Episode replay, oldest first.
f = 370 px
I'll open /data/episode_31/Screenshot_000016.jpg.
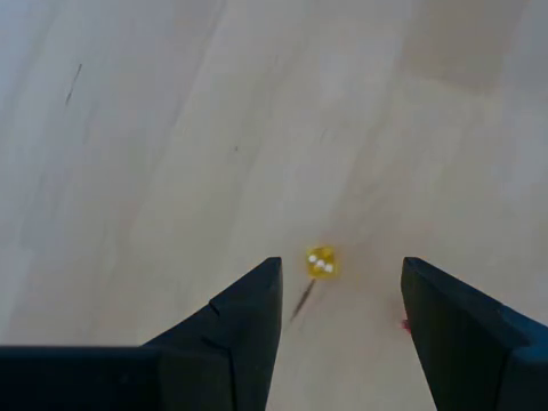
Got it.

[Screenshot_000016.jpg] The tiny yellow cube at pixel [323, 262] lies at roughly 20.7 cm from the camera.
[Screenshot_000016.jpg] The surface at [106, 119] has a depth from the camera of 22.7 cm.
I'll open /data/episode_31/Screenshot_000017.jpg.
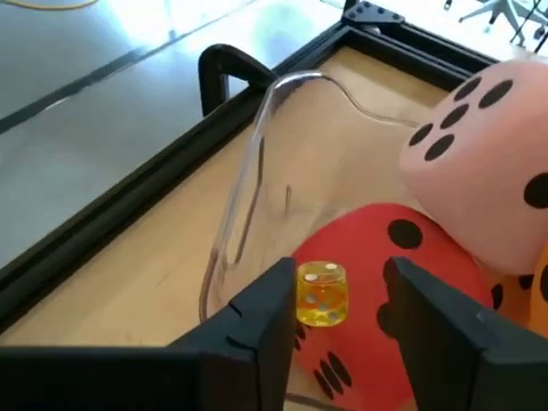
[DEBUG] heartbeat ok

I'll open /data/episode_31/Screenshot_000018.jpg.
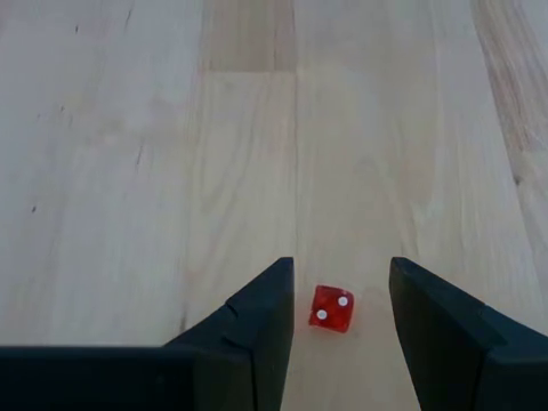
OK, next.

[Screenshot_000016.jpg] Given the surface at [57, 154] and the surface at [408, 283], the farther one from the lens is the surface at [57, 154].
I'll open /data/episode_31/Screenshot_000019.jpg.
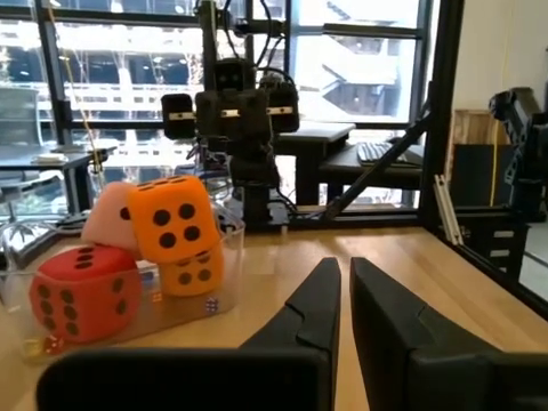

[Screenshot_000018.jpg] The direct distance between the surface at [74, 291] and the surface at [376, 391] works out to 13.0 cm.
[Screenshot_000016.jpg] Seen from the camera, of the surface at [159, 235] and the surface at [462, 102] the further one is the surface at [159, 235].
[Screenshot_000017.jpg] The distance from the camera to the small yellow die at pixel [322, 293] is 11.4 cm.
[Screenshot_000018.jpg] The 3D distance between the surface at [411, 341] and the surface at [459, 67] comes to 16.9 cm.
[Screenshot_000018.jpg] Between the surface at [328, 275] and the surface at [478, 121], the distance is 11.4 cm.
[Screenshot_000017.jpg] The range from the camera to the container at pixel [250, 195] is 29.4 cm.
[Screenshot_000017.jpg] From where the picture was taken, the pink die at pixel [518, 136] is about 14.8 cm away.
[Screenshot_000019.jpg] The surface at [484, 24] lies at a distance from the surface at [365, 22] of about 87.0 cm.
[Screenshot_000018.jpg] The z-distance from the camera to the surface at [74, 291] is 16.2 cm.
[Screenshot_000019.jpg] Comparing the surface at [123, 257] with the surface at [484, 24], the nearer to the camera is the surface at [123, 257].
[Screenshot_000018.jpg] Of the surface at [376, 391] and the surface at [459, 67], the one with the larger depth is the surface at [459, 67].
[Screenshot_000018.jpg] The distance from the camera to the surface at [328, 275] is 15.6 cm.
